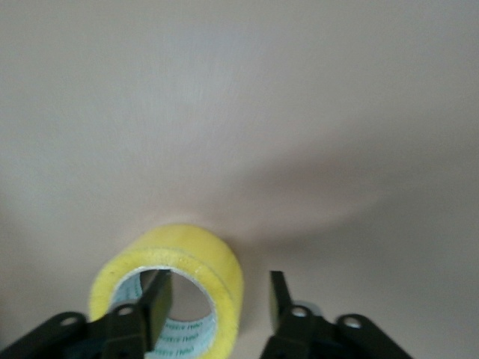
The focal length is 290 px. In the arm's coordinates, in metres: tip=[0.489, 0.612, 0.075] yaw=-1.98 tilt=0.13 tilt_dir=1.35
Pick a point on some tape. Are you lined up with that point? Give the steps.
Tape: pixel (187, 250)
Going straight down, the gripper lands at: (240, 236)
Error right in the picture ≈ -0.029 m
Error up in the picture ≈ 0.011 m (measured parallel to the ground, though from here the point appears below the landing spot)
Picture right, in the arm's axes = (cos(yaw), sin(yaw)) = (cos(-1.98), sin(-1.98)) = (-0.398, -0.917)
Picture up, in the arm's axes = (-sin(yaw), cos(yaw)) = (0.917, -0.398)
Move = error right × picture right + error up × picture up = -0.029 × (-0.398, -0.917) + 0.011 × (0.917, -0.398) = (0.022, 0.022) m
New position = tip + move = (0.489, 0.612) + (0.022, 0.022) = (0.511, 0.634) m
Length of the move = √(0.022² + 0.022²) = 0.031 m
Lined up (within 0.02 m)? 0.031 ≥ 0.02, so no
